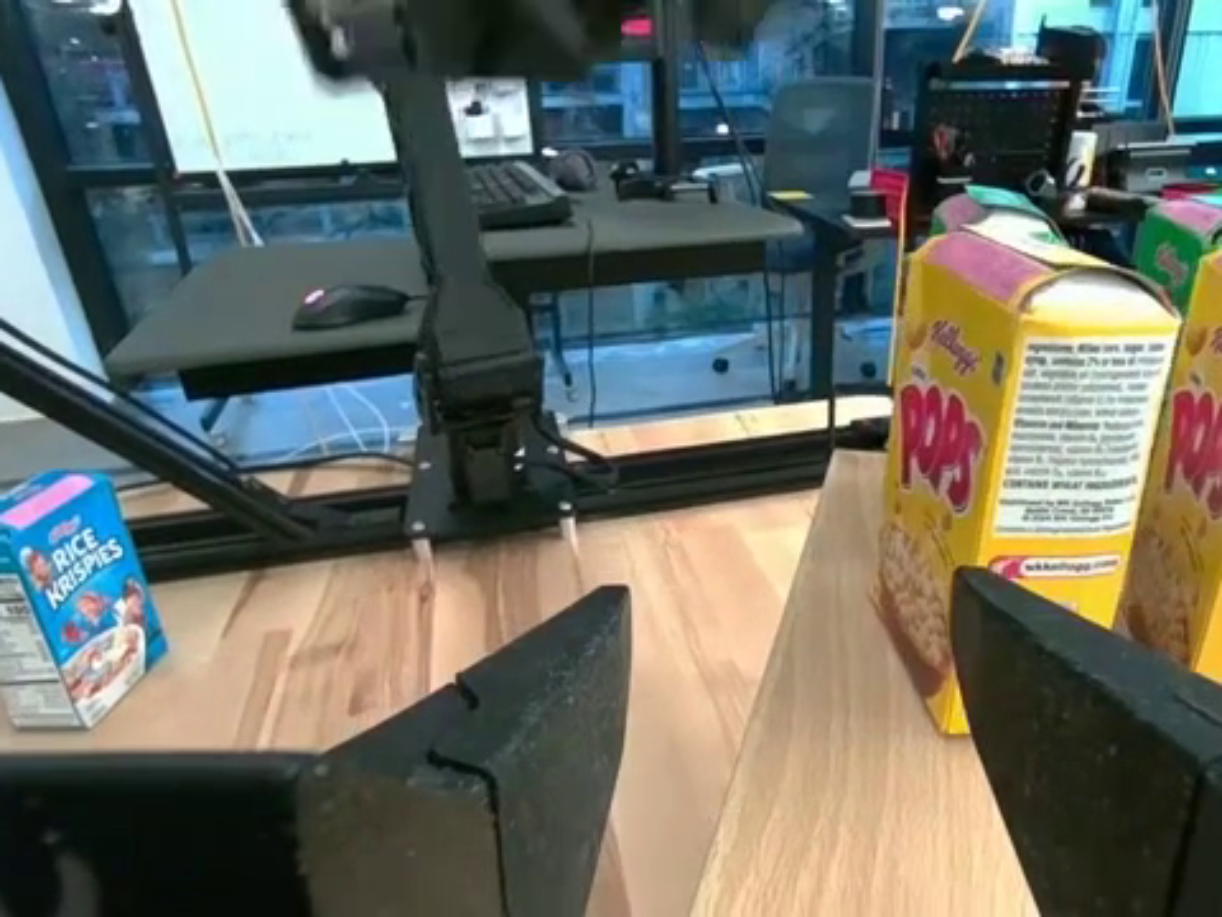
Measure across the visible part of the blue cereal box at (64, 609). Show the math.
Real size: about 12.9 cm
Endpoints: (9, 493), (111, 707)
Size in the image = sqrt((111 - 9)^2 + (707 - 493)^2) = 237 px
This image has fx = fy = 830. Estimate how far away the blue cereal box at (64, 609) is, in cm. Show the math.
Depth = focal length * real size / size in the image = 830 * 12.9 / 237 = 45.2 cm
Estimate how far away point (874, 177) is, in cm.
257.8
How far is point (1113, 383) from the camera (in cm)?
18.8
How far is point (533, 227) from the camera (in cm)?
105.4
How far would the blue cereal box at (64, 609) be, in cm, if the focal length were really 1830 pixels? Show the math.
Depth = focal length * real size / size in the image = 1830 * 12.9 / 237 = 99.6 cm
